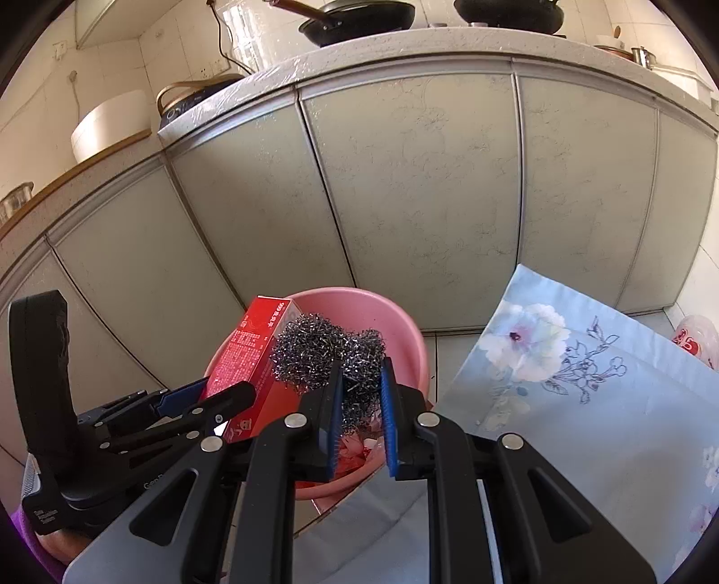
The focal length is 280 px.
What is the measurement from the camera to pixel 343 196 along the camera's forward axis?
536 mm

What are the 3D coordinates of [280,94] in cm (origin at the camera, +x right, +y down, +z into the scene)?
(-14.7, -37.5, 39.5)

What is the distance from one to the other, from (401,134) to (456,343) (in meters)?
0.562

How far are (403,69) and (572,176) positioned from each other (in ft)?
1.265

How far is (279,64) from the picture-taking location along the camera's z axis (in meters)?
0.345

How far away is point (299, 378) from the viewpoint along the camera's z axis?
133mm

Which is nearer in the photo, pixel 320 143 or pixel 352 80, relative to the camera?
pixel 352 80

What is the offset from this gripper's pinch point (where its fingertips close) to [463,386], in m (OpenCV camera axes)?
(0.076, 0.030, 0.059)

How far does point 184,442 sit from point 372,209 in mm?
526

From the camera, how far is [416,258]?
60.8cm

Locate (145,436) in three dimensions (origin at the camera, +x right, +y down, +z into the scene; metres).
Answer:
(-0.105, 0.068, 0.091)

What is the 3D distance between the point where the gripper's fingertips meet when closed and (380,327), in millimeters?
164

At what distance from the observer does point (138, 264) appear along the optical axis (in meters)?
0.454

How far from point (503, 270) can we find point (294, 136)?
539 mm

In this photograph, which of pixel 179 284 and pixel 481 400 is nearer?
pixel 481 400

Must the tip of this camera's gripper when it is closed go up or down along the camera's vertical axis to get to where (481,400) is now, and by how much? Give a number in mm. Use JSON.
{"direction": "down", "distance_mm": 40}

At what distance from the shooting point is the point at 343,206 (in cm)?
55.0

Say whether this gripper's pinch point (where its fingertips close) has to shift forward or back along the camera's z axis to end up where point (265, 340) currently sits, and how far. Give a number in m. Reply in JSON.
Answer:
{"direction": "forward", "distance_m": 0.062}

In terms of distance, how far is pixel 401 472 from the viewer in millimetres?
64

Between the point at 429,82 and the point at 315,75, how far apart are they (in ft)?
0.646

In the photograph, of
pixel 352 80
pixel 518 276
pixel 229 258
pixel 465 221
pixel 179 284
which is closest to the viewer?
pixel 518 276

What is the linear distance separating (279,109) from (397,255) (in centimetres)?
40.2

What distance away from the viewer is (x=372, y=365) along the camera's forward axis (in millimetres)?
127

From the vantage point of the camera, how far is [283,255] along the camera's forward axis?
2.165 feet

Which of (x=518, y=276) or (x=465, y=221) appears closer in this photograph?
(x=518, y=276)

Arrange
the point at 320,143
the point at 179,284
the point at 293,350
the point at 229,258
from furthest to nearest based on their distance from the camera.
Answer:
the point at 229,258
the point at 179,284
the point at 320,143
the point at 293,350

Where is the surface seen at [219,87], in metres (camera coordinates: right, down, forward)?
(-0.387, -0.574, 0.520)
